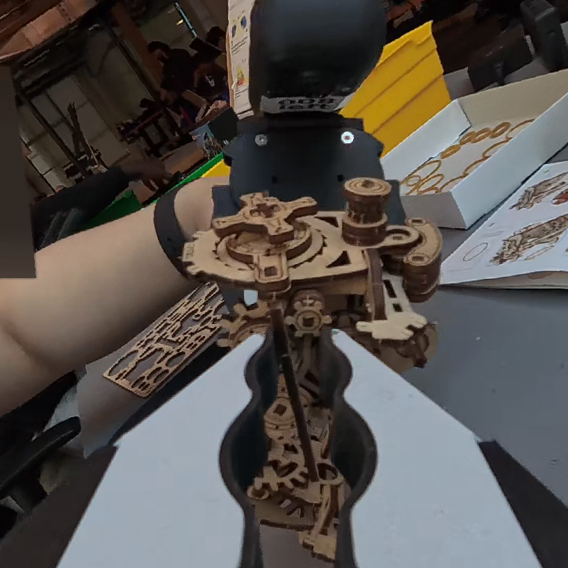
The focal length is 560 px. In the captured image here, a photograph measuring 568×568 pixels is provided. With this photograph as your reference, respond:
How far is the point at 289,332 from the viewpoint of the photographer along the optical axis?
15.1 centimetres

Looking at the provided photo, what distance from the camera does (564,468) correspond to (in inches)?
7.90

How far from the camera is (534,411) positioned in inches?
9.22

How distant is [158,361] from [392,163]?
31.3 cm

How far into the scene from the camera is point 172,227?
14.69 inches

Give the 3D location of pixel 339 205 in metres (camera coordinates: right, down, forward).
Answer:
(0.026, -0.032, 0.266)

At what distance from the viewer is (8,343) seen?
438mm

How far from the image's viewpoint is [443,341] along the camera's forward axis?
320mm

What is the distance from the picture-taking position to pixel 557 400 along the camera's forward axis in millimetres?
231

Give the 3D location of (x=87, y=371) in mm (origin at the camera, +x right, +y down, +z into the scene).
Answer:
(-245, 117, 703)

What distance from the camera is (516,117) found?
22.06 inches

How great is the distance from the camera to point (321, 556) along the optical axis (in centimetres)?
20.1

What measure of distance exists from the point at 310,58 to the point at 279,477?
0.141 m

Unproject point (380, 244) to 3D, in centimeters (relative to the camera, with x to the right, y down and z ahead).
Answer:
(2.7, -0.9, 15.8)
